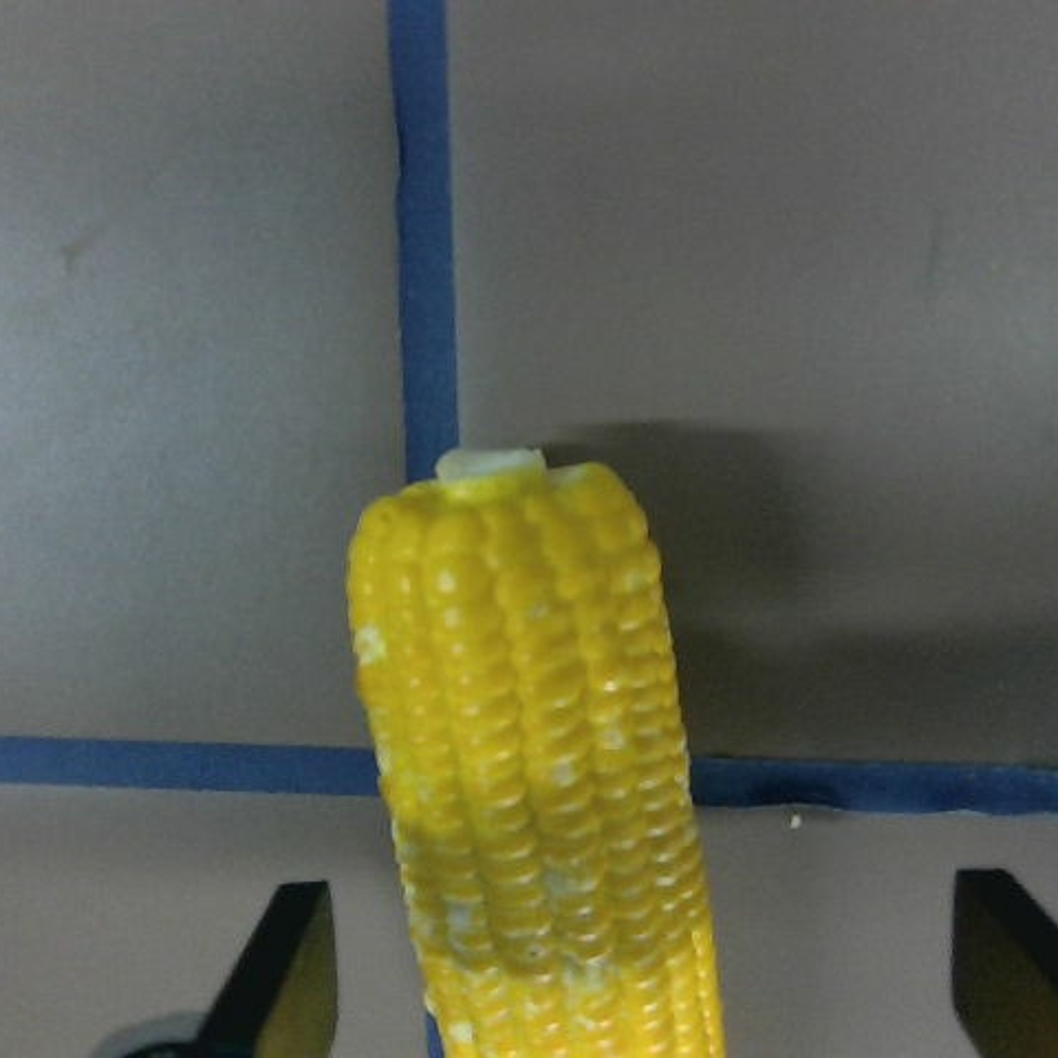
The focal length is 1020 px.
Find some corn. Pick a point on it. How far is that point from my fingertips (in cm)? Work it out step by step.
Where the fingertips would meet: pixel (636, 899), depth ~ 16.0 cm
Corn: pixel (510, 622), depth ~ 13.7 cm
Forward = object depth - fingertip depth = 13.7 - 16.0 = -2.3 cm
Right of the fingertips ~ -1.9 cm
Down from the fingertips ~ -4.5 cm
Straight-line distance = sqrt(forward**2 + right**2 + down**2) = sqrt((-2.3)**2 + (-1.9)**2 + (-4.5)**2) = 5.4 cm
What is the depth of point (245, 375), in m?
0.186
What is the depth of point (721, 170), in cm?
17.1
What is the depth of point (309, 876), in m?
0.205
